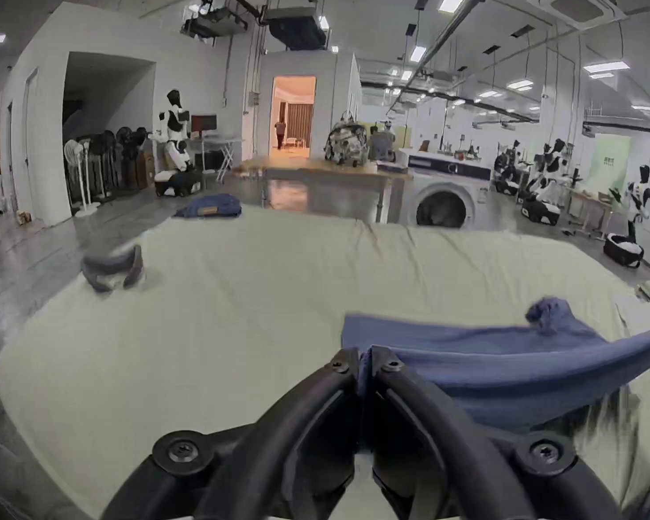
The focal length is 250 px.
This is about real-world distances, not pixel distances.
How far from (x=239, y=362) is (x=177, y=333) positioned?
14.4 centimetres

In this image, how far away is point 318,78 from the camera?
16.965 feet

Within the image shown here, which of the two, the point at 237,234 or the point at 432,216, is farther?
the point at 432,216

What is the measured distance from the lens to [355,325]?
48.0 cm

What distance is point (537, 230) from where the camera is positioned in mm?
2975

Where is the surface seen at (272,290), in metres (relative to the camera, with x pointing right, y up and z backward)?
(-0.119, -0.070, -0.567)

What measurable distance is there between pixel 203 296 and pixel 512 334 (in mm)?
681

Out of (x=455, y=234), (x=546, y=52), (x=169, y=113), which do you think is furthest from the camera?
(x=546, y=52)

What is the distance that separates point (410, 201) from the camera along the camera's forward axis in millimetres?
1506

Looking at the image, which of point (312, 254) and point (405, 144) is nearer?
point (312, 254)

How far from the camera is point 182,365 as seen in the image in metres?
0.36

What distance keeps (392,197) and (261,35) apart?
629.7 centimetres

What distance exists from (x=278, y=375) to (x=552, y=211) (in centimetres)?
483.2

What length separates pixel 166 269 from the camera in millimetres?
591

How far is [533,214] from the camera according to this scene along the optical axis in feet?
10.65

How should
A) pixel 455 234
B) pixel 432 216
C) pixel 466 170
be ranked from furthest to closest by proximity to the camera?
pixel 432 216, pixel 466 170, pixel 455 234

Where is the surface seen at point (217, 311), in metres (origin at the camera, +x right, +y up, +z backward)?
(-0.222, -0.107, -0.487)

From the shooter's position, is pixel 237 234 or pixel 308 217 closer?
pixel 237 234

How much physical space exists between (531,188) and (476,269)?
502.2cm

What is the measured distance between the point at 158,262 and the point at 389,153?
636.6 cm

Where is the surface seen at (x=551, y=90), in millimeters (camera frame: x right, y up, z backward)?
(5667, 4282, -3550)

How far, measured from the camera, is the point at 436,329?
0.47 m

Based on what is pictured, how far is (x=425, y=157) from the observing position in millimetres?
1360
